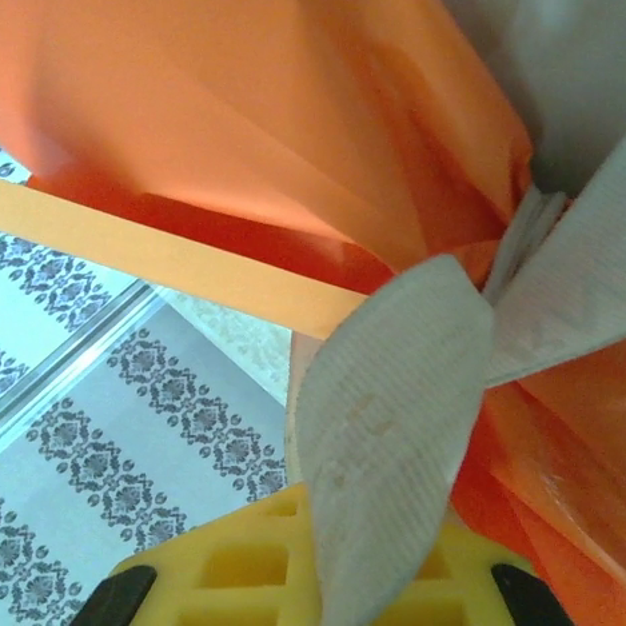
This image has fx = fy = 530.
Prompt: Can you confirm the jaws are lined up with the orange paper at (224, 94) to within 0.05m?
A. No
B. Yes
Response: A.

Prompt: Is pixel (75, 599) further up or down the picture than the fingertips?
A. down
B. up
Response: A.

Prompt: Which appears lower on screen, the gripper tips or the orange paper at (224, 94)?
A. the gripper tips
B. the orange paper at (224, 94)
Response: A.

